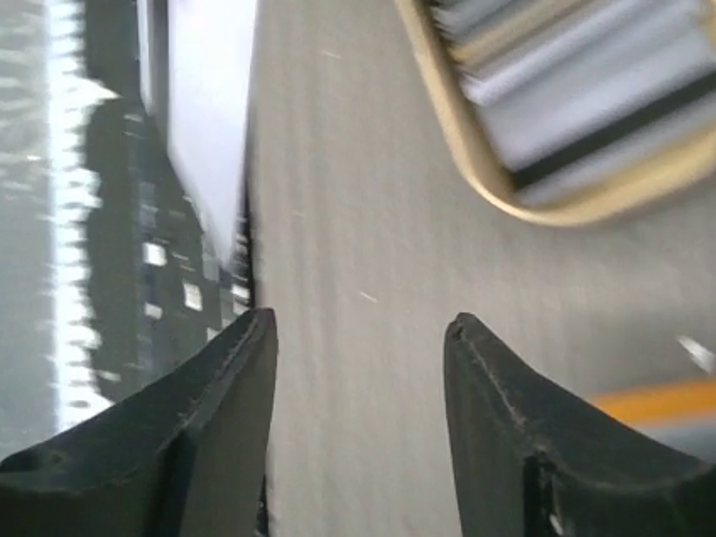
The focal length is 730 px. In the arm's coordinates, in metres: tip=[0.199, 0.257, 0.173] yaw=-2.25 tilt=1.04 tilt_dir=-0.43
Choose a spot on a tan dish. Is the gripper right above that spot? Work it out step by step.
Tan dish: pixel (689, 162)
Spot straight below the gripper: (515, 327)
Error right in the picture ≈ 0.068 m
Error up in the picture ≈ 0.053 m
Picture right, in the arm's axes = (cos(yaw), sin(yaw)) = (cos(-2.25), sin(-2.25)) = (-0.628, -0.778)
Picture up, in the arm's axes = (-sin(yaw), cos(yaw)) = (0.778, -0.628)
Move = error right · picture right + error up · picture up = 0.068 · (-0.628, -0.778) + 0.053 · (0.778, -0.628) = (-0.001, -0.086) m
Target = tip + move = (0.199, 0.257) + (-0.001, -0.086) = (0.198, 0.171) m
Length of the move = √((-0.001)² + (-0.086)²) = 0.086 m
Lined up (within 0.02 m)? 0.086 ≥ 0.02, so no
